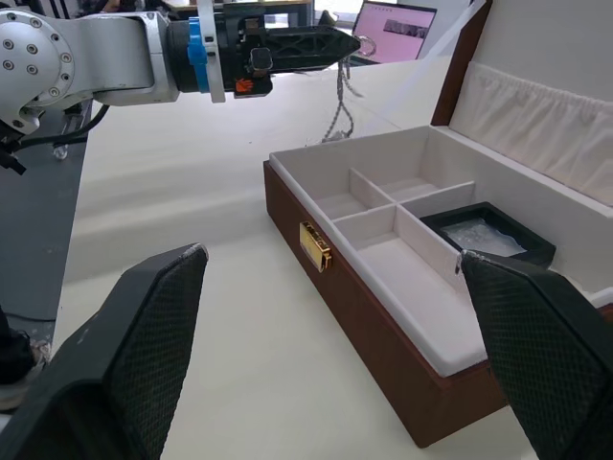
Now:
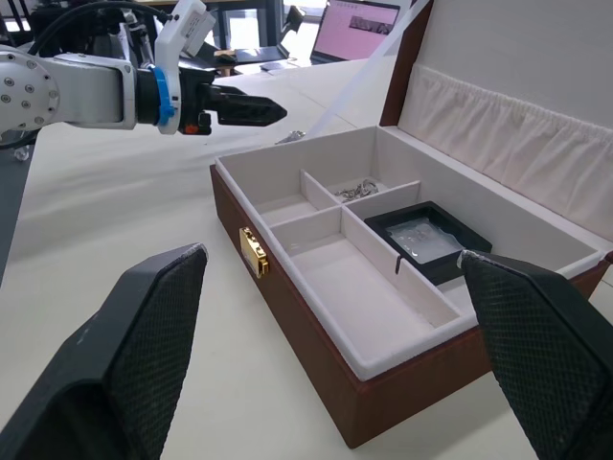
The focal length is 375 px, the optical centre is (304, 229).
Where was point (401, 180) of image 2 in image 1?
[454, 181]
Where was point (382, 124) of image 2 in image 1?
[434, 123]
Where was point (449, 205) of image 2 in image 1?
[507, 206]
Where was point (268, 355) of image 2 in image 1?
[328, 350]
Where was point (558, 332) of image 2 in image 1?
on the gripper
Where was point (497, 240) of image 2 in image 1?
[561, 243]
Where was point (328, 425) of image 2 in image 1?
[394, 424]
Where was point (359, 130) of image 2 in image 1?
[410, 130]
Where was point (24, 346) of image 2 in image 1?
hidden
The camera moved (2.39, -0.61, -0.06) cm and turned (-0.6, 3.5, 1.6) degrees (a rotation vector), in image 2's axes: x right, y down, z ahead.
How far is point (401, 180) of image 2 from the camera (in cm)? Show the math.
In image 1: (454, 181)
Lens distortion: small
Corrected for the turn = (454, 181) rotated by (0.6, -3.5, -1.6) degrees = (427, 174)
Disparity in x = 427 − 401 = 26 px
Pixels from centre = 427 − 304 = 123 px
Depth = (focal length × move right − pixels from centre × move ahead) ÷ disparity = (375 × 2.39 − 123 × (-0.06)) ÷ 26 = (896.25 − (-7.38)) ÷ 26 = 903.63 ÷ 26 = 34.8 cm
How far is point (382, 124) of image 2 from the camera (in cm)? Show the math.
In image 1: (434, 123)
Lens distortion: small
Corrected for the turn = (434, 123) rotated by (0.6, -3.5, -1.6) degrees = (406, 118)
Disparity in x = 406 − 382 = 24 px
Pixels from centre = 406 − 304 = 102 px
Depth = (focal length × move right − pixels from centre × move ahead) ÷ disparity = (375 × 2.39 − 102 × (-0.06)) ÷ 24 = (896.25 − (-6.12)) ÷ 24 = 902.37 ÷ 24 = 37.6 cm
